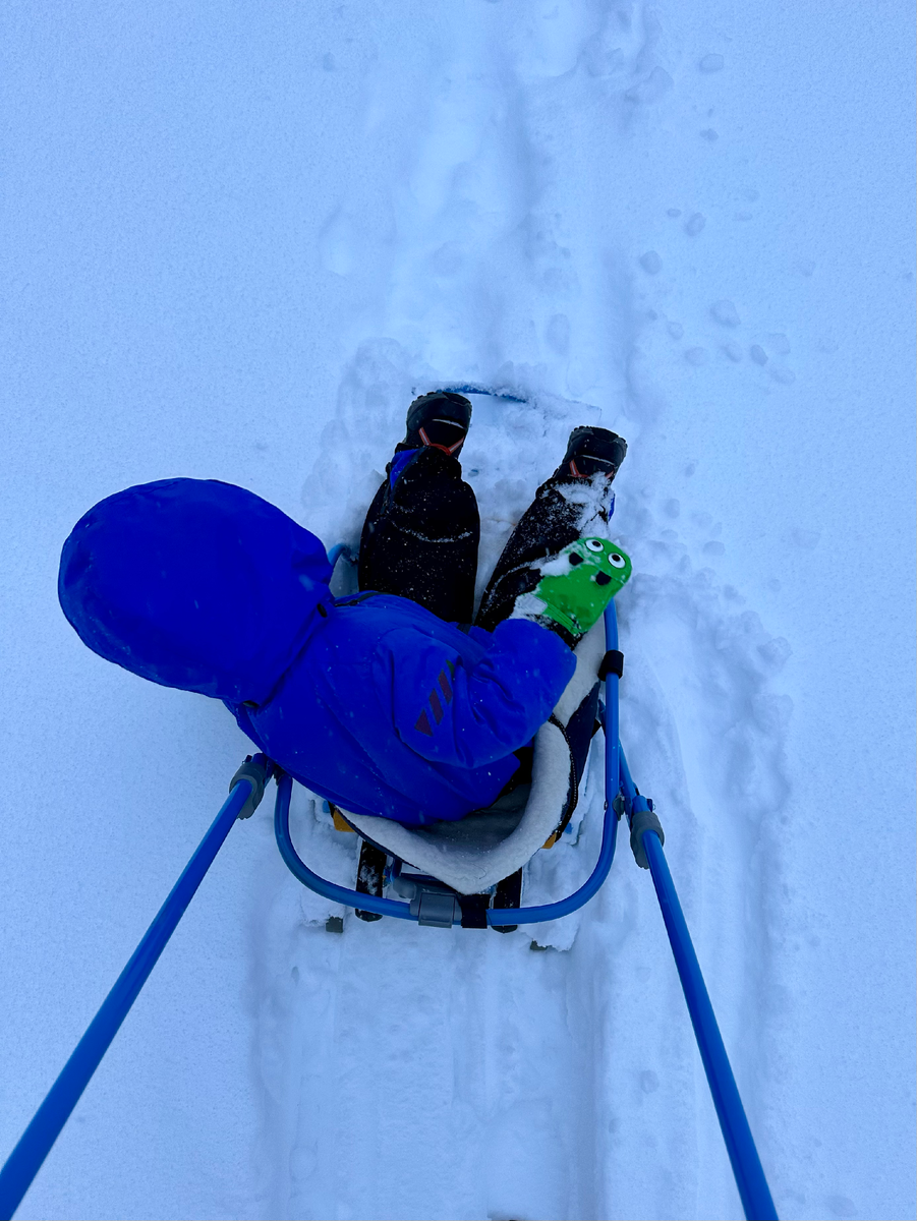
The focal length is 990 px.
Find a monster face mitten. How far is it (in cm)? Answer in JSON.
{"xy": [575, 587], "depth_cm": 123.7}
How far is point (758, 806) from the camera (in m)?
1.282
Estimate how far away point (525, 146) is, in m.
1.606
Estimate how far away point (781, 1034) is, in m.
1.206
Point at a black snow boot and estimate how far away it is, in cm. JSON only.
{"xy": [592, 453], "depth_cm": 133.8}
